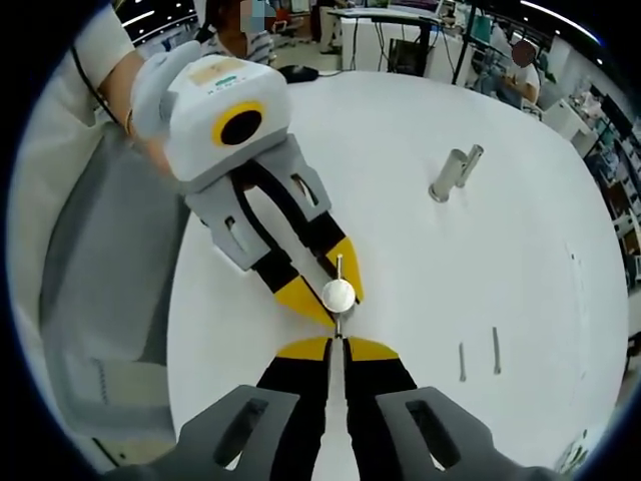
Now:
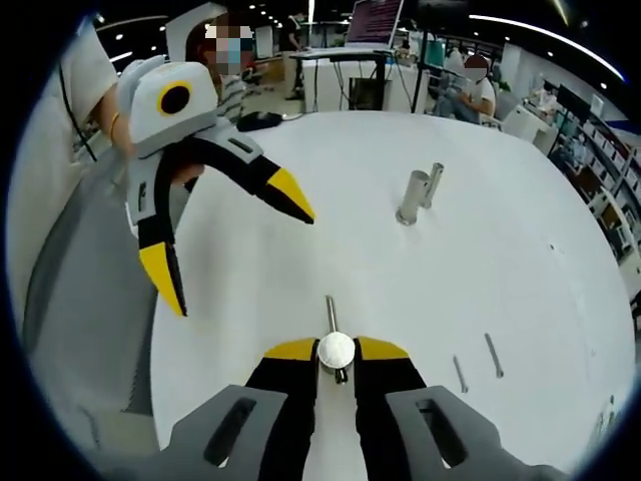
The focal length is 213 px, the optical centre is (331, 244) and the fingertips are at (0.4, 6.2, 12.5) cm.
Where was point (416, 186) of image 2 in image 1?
[453, 165]
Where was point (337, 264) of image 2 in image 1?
[362, 232]
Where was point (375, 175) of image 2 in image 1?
[412, 145]
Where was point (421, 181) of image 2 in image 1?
[459, 162]
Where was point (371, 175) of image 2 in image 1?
[408, 144]
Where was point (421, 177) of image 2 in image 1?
[459, 158]
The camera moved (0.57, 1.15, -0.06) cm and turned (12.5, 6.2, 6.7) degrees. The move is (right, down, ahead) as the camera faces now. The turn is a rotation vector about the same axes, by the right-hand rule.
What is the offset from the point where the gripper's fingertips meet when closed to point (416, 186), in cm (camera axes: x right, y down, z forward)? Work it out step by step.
Match in image 1: (453, 165)
Lens distortion: too large to triangulate
Estimated depth ≈ 19.5 cm
Right of the camera ≈ 8.5 cm
Down from the camera ≈ -5.8 cm
Offset = (right, down, depth) − fingertips = (8.5, -5.8, 19.5) − (0.4, 6.2, 12.5) = (8.1, -12.0, 7.0) cm
Between the fingers? no
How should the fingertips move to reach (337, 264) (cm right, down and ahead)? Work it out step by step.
Match in image 1: (362, 232)
Lens distortion: small
Corrected for the turn = (362, 232) rotated by (-12.5, -6.2, -6.7) degrees = (340, 276)
Parallax in y = 276 − 264 = 12 px
Pixels from centre = 276 − 244 = 32 px
Depth = (focal length × move down − pixels from centre × move ahead) / parallax = (213 × 1.15 − 32 × (-0.06)) / 12 = (244.95 − (-1.92)) / 12 = 246.87 / 12 = 20.6 cm
Right of the camera = (x − centre x) × depth / focal length = (337 − 331) × 20.6 / 213 = 0.6 cm
Down from the camera = (y − centre y) × depth / focal length = (264 − 244) × 20.6 / 213 = 1.9 cm
Offset = (right, down, depth) − fingertips = (0.6, 1.9, 20.6) − (0.4, 6.2, 12.5) = (0.2, -4.3, 8.1) cm
Between the fingers? no
